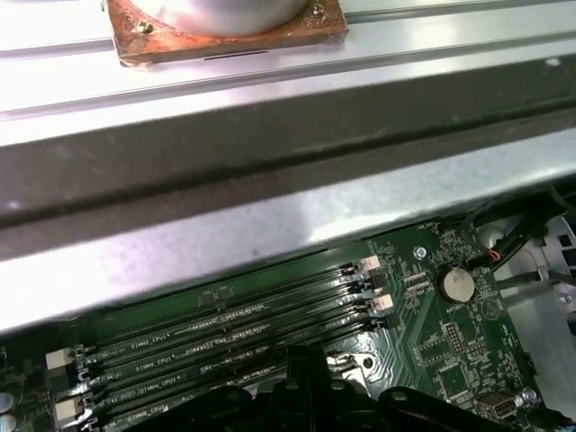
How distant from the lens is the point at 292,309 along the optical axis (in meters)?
0.18

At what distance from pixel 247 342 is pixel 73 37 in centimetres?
21.0

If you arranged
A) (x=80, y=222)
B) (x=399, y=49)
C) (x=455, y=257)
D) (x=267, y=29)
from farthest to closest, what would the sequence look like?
(x=399, y=49) > (x=267, y=29) > (x=455, y=257) > (x=80, y=222)

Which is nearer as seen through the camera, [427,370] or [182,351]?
[182,351]

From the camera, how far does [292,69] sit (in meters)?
0.24

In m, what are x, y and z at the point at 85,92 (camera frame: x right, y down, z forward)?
(-0.120, -0.076, 0.211)

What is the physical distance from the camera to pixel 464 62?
10.84 inches

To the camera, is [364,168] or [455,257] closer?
[364,168]

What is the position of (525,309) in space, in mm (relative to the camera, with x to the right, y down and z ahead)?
(157, 59, 232)

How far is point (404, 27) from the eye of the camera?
0.27 metres

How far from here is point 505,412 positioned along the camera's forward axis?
183 millimetres

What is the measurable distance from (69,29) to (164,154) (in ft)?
0.79

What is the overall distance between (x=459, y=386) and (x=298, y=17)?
25.4cm

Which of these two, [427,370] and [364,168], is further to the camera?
[427,370]

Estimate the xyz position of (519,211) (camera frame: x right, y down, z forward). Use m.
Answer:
(0.165, -0.006, 0.249)

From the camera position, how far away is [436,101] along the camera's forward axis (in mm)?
48

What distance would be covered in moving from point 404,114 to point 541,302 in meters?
0.25

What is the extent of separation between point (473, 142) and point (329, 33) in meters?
0.23

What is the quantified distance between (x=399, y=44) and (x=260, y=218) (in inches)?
10.90

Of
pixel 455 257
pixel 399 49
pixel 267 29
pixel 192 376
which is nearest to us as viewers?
pixel 192 376

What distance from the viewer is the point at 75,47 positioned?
216 mm

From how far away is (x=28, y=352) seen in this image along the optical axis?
0.16 metres

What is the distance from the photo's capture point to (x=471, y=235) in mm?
220
